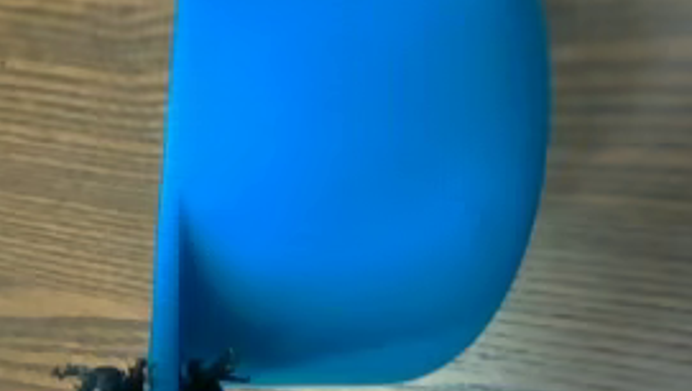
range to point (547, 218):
7.9 inches
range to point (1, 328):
10.6 inches
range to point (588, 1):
7.3 inches
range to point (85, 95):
9.1 inches
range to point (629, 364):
8.1 inches
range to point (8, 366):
10.8 inches
